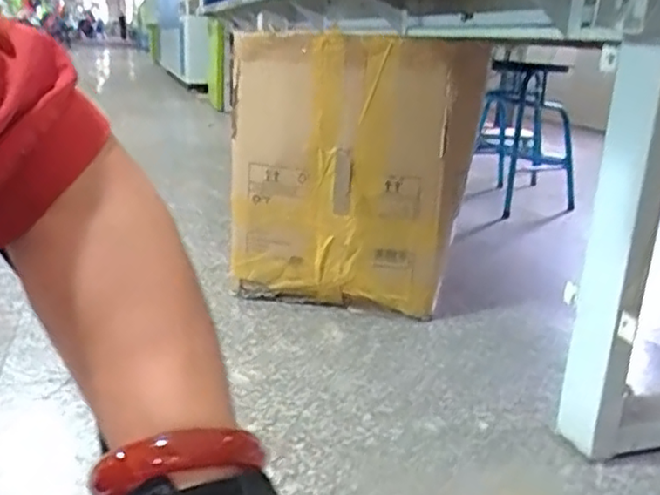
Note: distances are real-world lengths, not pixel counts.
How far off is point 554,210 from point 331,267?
3.513 ft

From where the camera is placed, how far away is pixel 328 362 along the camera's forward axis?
45.32 inches

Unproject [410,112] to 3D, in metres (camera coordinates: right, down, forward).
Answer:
(0.145, -0.243, 1.186)

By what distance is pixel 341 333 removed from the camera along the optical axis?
1260 mm

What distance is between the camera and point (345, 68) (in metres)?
1.241

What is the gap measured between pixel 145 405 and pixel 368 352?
3.161 ft

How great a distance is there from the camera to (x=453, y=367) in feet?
3.732

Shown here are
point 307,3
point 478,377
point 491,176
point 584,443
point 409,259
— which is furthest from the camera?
point 491,176

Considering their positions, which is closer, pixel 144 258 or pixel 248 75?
pixel 144 258

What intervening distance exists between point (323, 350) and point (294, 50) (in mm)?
559

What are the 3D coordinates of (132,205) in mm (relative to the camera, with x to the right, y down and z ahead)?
(-88, -19, 292)

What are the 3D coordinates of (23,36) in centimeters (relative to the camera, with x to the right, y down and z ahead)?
(-12.9, -8.9, 27.7)

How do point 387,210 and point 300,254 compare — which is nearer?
point 387,210

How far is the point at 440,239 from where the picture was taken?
128.3 centimetres

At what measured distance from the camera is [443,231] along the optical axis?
4.229 ft

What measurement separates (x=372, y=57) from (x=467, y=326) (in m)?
0.545

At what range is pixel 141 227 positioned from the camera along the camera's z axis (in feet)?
0.955

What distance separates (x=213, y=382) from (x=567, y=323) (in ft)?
3.873

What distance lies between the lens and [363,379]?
3.543 ft

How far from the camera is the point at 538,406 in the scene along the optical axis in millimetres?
1044

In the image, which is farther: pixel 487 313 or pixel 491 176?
pixel 491 176

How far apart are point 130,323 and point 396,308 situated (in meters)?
1.069

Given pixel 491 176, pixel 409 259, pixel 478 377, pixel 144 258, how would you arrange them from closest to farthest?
1. pixel 144 258
2. pixel 478 377
3. pixel 409 259
4. pixel 491 176
